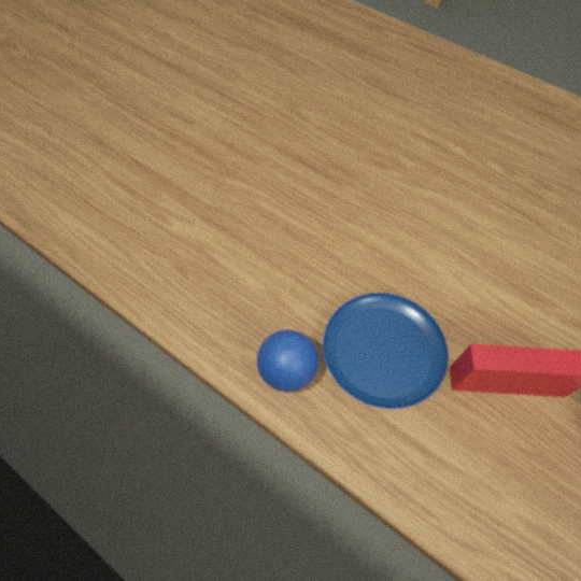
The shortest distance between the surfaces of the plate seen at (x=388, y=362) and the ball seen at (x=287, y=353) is 1.3 cm.
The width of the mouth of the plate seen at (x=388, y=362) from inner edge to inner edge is 13.8 cm.
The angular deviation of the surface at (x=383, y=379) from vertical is 90°.
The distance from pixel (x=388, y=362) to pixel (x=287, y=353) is 13.3 cm.
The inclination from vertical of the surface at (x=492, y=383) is 0°.
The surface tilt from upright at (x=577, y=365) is 90°.
